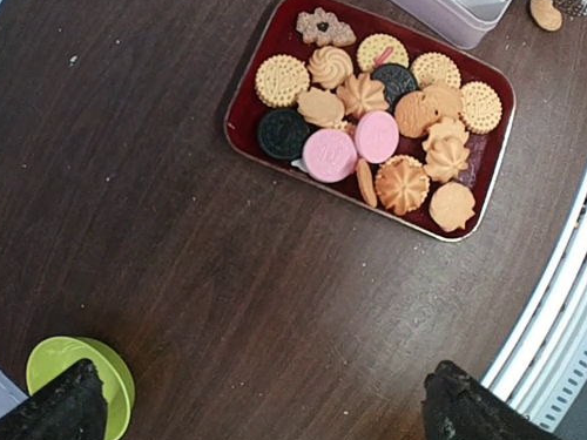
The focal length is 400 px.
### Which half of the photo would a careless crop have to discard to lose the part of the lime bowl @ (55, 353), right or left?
Left

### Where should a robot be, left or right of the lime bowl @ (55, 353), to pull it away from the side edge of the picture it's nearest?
Right

